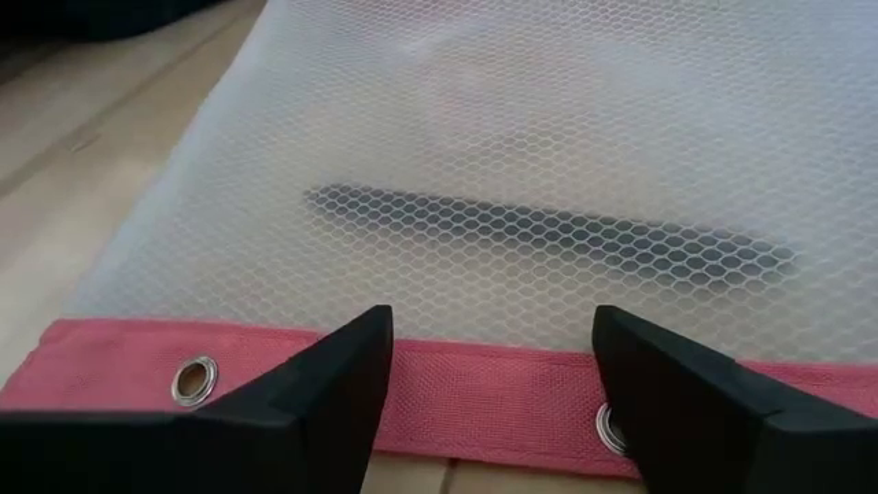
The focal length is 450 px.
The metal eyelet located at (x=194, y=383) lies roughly 81 millimetres from the fingertips.
